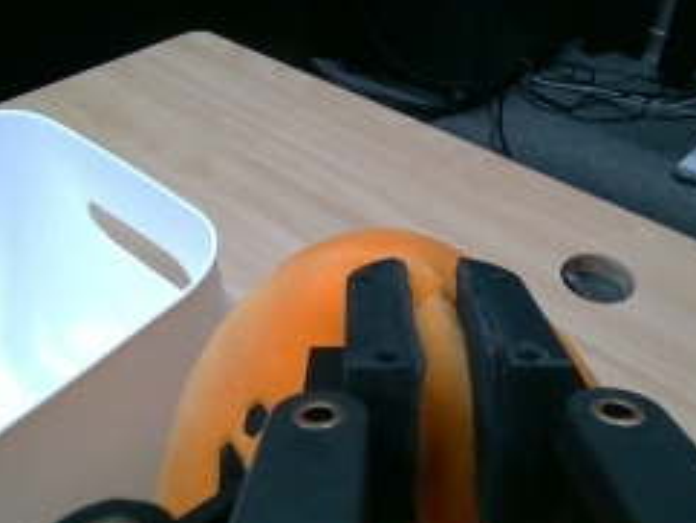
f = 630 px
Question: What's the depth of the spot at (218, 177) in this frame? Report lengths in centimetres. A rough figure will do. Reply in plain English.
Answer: The distance from the camera to the spot at (218, 177) is 52 centimetres.

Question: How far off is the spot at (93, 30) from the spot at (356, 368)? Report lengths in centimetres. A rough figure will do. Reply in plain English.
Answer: A straight line from the spot at (356, 368) to the spot at (93, 30) would be 168 centimetres long.

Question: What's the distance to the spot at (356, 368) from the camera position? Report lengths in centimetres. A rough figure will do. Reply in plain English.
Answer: The spot at (356, 368) sits 7 centimetres from the camera.

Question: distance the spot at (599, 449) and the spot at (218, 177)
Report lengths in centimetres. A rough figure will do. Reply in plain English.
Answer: Between the spot at (599, 449) and the spot at (218, 177), the distance is 48 centimetres.

